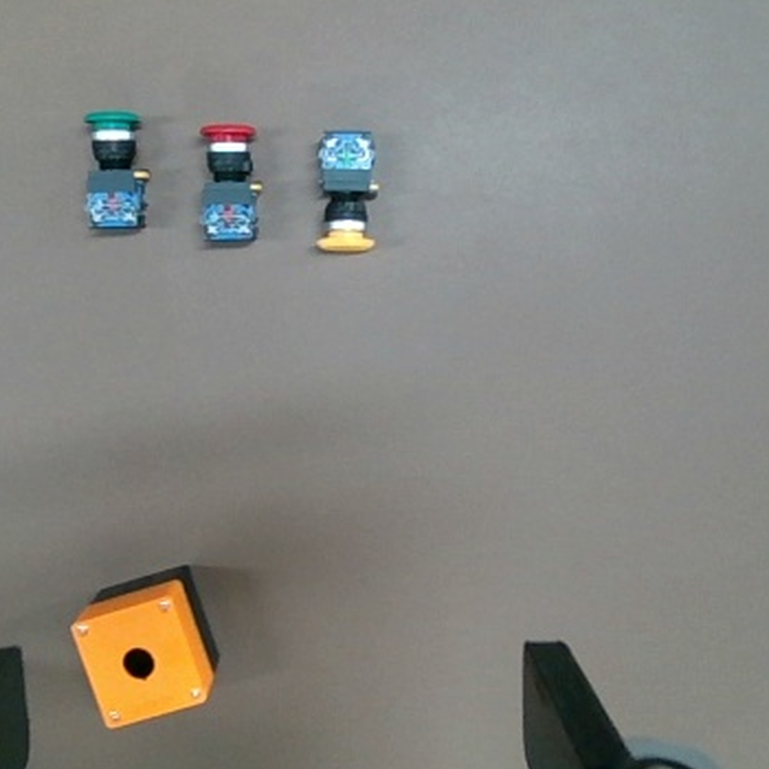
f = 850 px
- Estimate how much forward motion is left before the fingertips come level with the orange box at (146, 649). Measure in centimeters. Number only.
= 39.0
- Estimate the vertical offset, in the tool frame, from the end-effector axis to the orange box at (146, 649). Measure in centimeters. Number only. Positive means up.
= -18.8
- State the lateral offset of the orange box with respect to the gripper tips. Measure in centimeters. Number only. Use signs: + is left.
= +11.0
